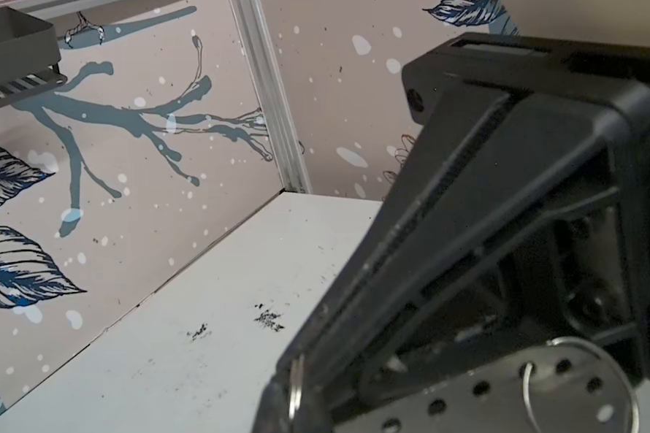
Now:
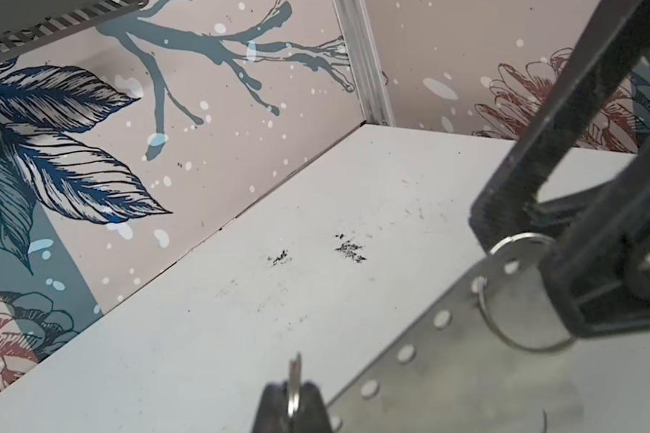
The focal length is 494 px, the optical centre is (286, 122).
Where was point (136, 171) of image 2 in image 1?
[48, 249]
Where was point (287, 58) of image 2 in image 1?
[207, 130]
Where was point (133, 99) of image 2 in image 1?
[47, 174]
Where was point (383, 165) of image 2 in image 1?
[300, 232]
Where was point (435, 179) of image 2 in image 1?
[348, 245]
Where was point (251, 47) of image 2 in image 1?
[171, 119]
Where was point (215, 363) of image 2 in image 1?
out of view
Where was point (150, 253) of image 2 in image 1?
[60, 336]
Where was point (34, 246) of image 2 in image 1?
out of view
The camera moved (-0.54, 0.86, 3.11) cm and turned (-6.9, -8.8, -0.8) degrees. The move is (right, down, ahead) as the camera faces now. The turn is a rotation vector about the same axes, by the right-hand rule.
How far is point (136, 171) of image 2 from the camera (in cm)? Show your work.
Same point in image 1: (48, 249)
Lens distortion: small, but non-square pixels can throw off triangulation
Depth ≈ 69.3 cm
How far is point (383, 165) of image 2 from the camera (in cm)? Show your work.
Same point in image 1: (300, 232)
Lens distortion: small, but non-square pixels can throw off triangulation
Depth ≈ 75.2 cm
